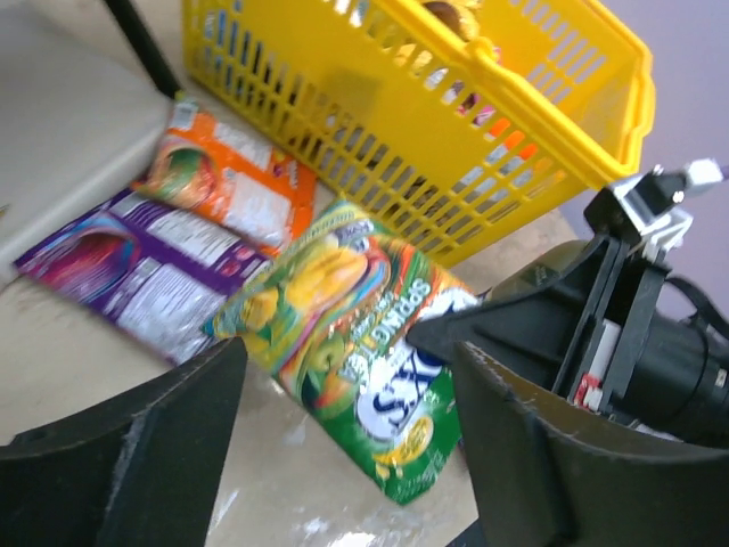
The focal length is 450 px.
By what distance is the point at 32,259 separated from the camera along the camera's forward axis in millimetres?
324

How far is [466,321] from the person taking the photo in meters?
0.249

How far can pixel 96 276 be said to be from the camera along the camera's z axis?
32.9cm

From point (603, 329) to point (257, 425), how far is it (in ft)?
0.875

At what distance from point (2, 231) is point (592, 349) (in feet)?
1.292

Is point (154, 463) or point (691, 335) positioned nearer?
point (154, 463)

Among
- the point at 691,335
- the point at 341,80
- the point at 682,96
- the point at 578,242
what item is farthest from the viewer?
the point at 682,96

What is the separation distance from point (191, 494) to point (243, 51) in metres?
0.433

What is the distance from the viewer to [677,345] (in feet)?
0.729

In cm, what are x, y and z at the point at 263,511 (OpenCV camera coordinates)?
(-8.2, 17.6, 33.2)

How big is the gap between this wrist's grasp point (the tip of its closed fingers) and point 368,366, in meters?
0.101

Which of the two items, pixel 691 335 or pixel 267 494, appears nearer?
pixel 691 335

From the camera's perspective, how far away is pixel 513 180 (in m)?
0.387

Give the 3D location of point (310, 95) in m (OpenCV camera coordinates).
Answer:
(-0.059, -0.175, 0.426)

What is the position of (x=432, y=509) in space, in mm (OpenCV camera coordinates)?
(54, 207, 392)

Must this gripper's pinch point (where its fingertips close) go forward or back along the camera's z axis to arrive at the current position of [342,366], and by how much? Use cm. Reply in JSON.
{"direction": "forward", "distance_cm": 9.8}

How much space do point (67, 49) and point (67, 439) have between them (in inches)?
18.59

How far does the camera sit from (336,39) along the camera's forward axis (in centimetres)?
36.9

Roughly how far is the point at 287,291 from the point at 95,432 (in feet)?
0.622

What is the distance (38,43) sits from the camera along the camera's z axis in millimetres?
392

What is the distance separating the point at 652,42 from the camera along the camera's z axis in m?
0.622

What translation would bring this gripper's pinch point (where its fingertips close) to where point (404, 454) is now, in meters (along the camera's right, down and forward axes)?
(0.026, 0.069, 0.087)

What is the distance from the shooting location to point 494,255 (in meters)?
0.593

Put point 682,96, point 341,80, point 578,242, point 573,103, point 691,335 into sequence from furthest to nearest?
point 682,96 > point 573,103 > point 578,242 > point 341,80 > point 691,335

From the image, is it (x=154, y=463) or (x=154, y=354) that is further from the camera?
(x=154, y=354)

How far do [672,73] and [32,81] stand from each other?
2.475 ft

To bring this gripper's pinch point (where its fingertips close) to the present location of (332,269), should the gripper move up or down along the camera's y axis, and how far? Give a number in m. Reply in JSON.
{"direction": "up", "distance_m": 0.029}
